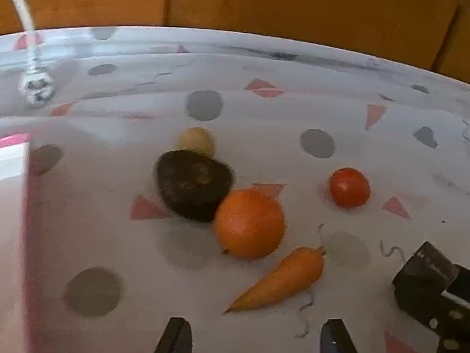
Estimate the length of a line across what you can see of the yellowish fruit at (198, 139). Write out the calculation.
Physical size ≈ 2.6 cm
Endpoints: (180, 134), (215, 145)
Apparent size = sqrt((215 - 180)^2 + (145 - 134)^2) = 37 px
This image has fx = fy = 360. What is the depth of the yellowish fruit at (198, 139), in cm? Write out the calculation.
Depth = focal length * physical size / apparent size = 360 * 2.6 / 37 = 25.3 cm
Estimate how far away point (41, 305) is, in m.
0.156
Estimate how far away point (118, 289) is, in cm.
17.3
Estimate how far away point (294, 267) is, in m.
0.189
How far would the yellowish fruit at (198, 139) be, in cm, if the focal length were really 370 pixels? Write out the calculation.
Depth = focal length * physical size / apparent size = 370 * 2.6 / 37 = 26.0 cm
